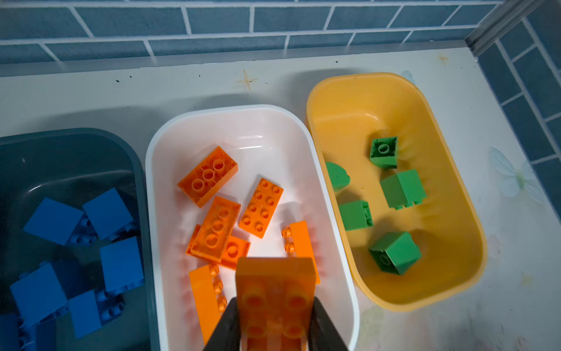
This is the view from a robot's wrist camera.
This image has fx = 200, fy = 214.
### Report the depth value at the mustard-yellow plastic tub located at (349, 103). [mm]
268

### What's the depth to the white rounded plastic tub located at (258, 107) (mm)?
208

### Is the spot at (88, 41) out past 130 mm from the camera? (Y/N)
Y

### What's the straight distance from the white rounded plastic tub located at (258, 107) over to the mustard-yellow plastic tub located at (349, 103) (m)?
0.137

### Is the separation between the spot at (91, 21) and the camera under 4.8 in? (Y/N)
N

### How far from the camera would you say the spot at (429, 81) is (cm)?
35.3

